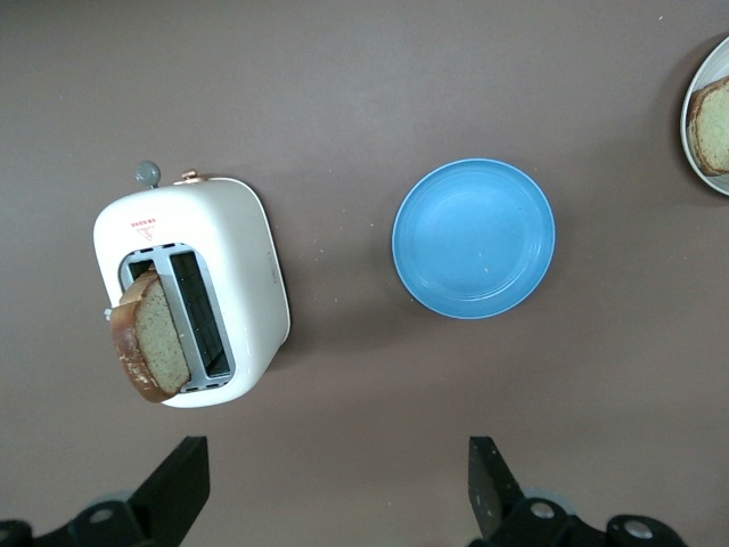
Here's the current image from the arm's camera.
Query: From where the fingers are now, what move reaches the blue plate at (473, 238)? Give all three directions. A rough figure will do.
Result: 141 mm to the right, 77 mm up, 397 mm forward
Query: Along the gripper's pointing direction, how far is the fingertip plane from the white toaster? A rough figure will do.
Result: 294 mm
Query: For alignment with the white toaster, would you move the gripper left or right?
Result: left
